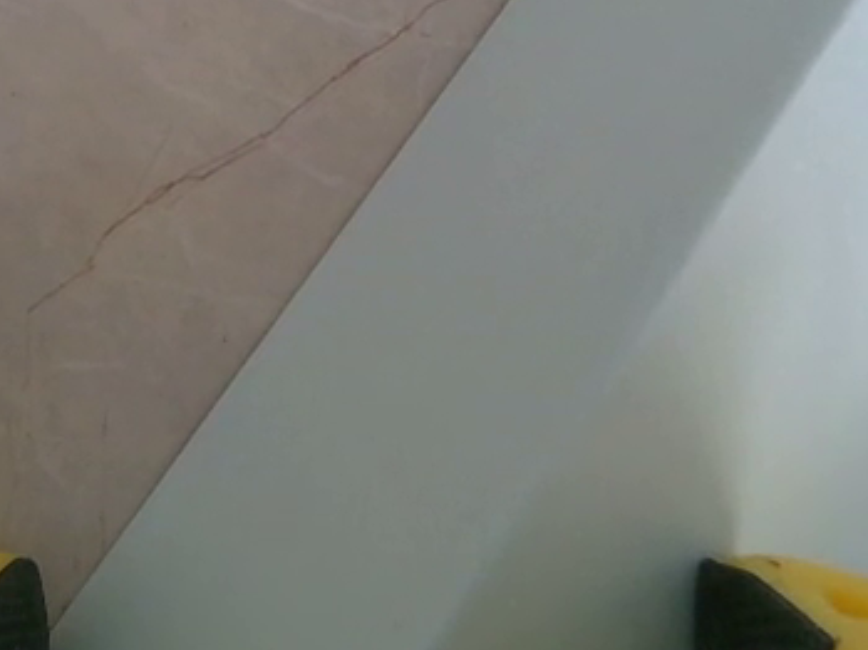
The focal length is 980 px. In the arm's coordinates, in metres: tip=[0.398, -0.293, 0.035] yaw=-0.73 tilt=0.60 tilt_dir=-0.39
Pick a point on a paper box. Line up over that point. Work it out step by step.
Paper box: at (648, 236)
Spot straight below the gripper: (371, 607)
Offset right in the picture ~ 0.018 m
Offset up in the picture ~ 0.037 m
Picture right, in the arm's axes = (cos(yaw), sin(yaw)) = (cos(-0.73), sin(-0.73)) = (0.745, -0.667)
Picture up, in the arm's axes = (-sin(yaw), cos(yaw)) = (0.667, 0.745)
Move = offset right * picture right + offset up * picture up = 0.018 * (0.745, -0.667) + 0.037 * (0.667, 0.745) = (0.038, 0.016) m
Target = tip + move = (0.398, -0.293) + (0.038, 0.016) = (0.436, -0.277) m
Distance to move = sqrt(0.038**2 + 0.016**2) = 0.041 m
Lined up already (within 0.02 m)? 0.041 >= 0.02, so no
